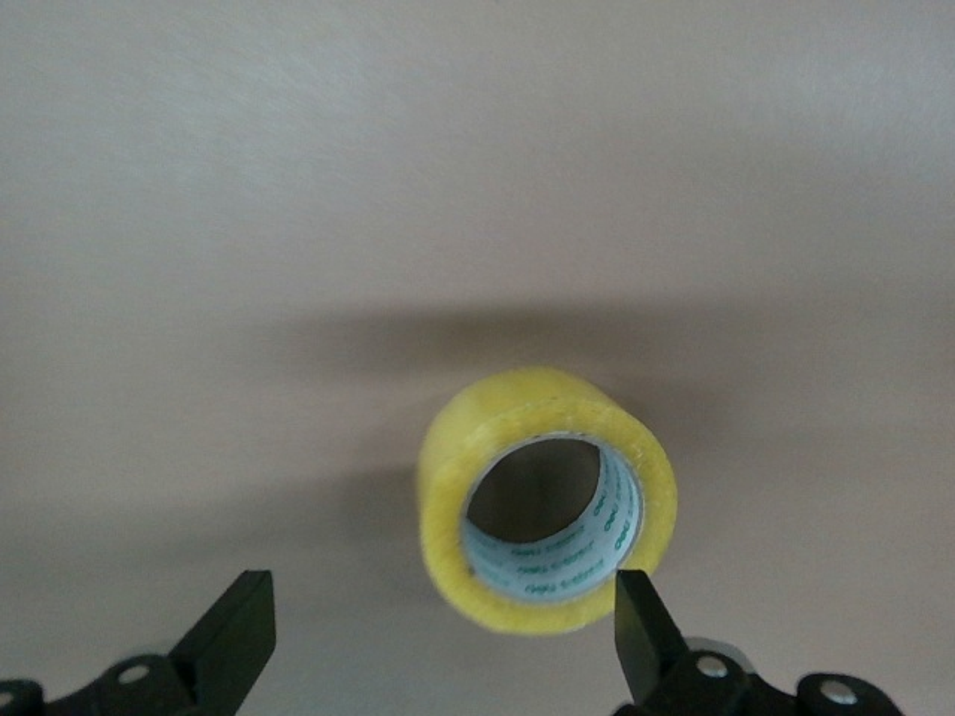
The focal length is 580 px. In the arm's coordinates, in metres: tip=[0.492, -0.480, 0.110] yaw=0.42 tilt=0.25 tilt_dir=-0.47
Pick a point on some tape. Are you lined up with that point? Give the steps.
Tape: pixel (548, 488)
Spot straight below the gripper: (425, 459)
Gap right in the picture ≈ 0.063 m
Gap up in the picture ≈ -0.038 m
Picture right, in the arm's axes = (cos(yaw), sin(yaw)) = (cos(0.42), sin(0.42)) = (0.913, 0.408)
Picture up, in the arm's axes = (-sin(yaw), cos(yaw)) = (-0.408, 0.913)
Move = gap right × picture right + gap up × picture up = 0.063 × (0.913, 0.408) + (-0.038) × (-0.408, 0.913) = (0.073, -0.009) m
Target = tip + move = (0.492, -0.480) + (0.073, -0.009) = (0.565, -0.489) m
Distance to move = √(0.073² + (-0.009)²) = 0.074 m
Lined up (within 0.02 m)? 0.074 ≥ 0.02, so no
